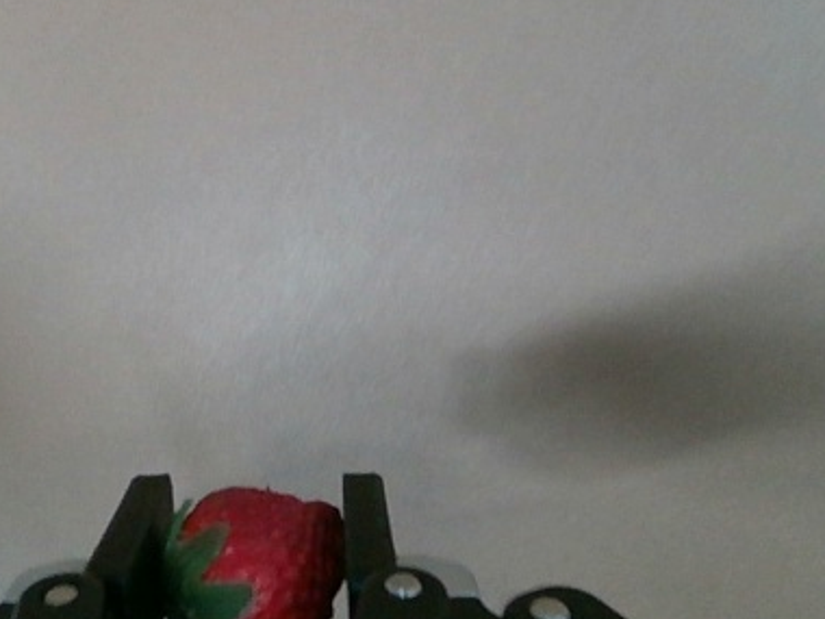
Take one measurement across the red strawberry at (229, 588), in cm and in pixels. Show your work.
True size ≈ 2.7 cm
Opposite edges: (165, 575), (331, 610)
Size in pixels = sqrt((331 - 165)^2 + (610 - 575)^2) = 170 px
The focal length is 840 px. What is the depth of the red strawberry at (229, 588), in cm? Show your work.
Depth = focal length * true size / size in pixels = 840 * 2.7 / 170 = 13.3 cm
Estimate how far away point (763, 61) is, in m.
0.178
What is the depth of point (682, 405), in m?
0.191
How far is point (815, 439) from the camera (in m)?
0.178
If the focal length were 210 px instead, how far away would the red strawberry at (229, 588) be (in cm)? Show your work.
Depth = focal length * true size / size in pixels = 210 * 2.7 / 170 = 3.3 cm
